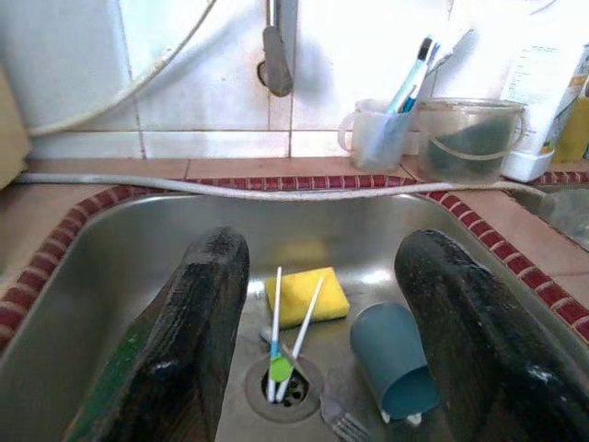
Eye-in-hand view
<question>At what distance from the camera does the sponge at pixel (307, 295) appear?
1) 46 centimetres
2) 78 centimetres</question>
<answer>1</answer>
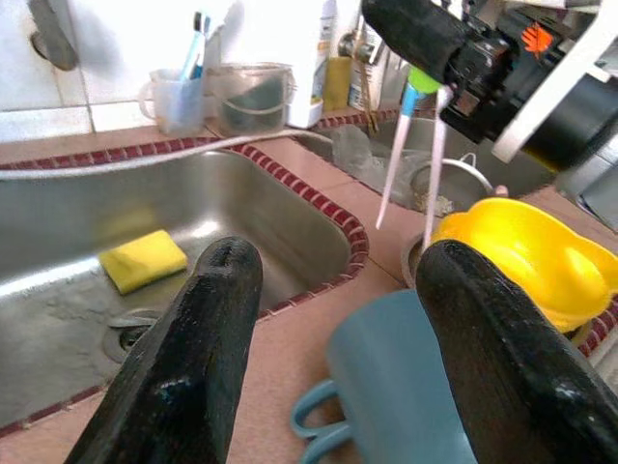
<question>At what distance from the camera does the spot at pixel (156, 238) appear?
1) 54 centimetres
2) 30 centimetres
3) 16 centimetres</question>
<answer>1</answer>
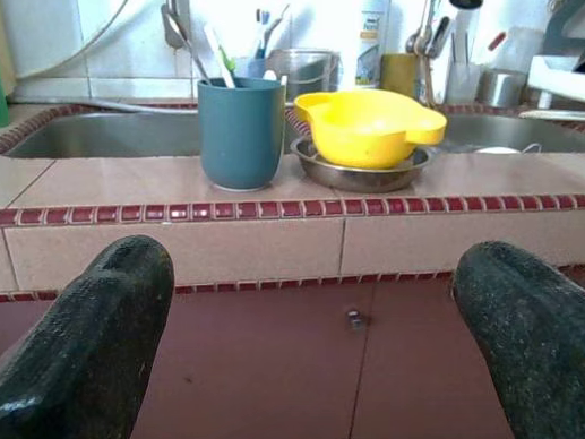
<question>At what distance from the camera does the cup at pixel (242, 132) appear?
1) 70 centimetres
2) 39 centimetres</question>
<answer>2</answer>
